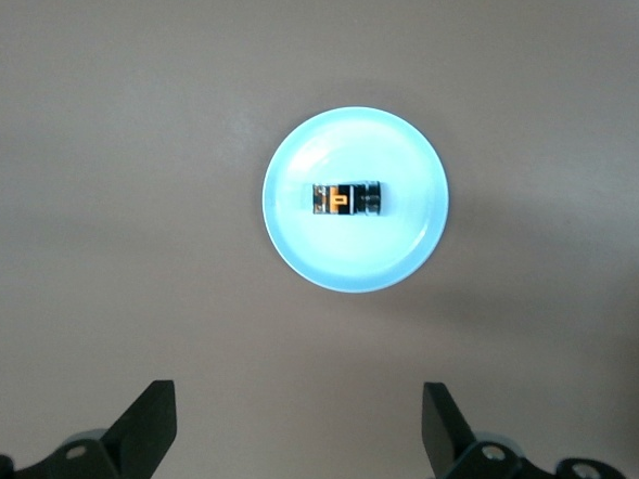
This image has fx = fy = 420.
[request] Estimate how far from the lens the point at (390, 286) is. Use centimetres.
[reply] 45.2 cm.
[request] Please tell me the depth of the point at (404, 399) as seen from the camera. Use centimetres.
[reply] 47.0 cm.
[request] distance from camera to the point at (94, 308), in centimetres?
[reply] 48.6 cm.
[request] distance from the point at (404, 399) to the point at (390, 286), in centimetres?
[reply] 13.3 cm.
[request] How far are the point at (12, 276) and the point at (187, 221) from each other, in centimetres?
[reply] 22.3 cm.
